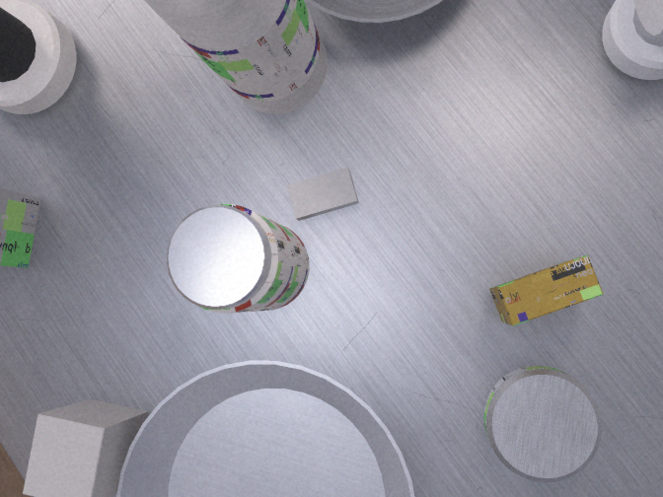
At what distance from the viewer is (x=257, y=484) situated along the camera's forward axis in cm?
57.7

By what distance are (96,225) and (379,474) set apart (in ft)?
1.08

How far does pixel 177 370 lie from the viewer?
0.60 meters

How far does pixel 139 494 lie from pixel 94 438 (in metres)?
0.08

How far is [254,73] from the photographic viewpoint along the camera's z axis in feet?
1.63

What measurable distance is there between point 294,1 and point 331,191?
16.4 centimetres

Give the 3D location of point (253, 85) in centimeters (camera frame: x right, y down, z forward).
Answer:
(-5.9, -12.3, 52.1)

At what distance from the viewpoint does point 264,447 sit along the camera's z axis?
1.897 ft

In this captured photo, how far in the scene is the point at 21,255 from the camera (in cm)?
61.4

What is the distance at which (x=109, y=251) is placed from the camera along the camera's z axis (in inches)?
24.29

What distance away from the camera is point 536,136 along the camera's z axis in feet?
1.86

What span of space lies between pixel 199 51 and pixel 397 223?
8.47 inches

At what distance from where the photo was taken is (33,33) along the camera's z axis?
23.83 inches

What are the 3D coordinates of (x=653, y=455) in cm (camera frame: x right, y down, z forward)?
(25.2, 16.1, 53.5)

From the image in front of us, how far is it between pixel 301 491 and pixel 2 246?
0.33 m

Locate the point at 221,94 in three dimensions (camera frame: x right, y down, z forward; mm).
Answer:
(-98, -137, 611)

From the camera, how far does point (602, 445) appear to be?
0.54 m

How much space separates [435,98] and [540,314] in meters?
0.21
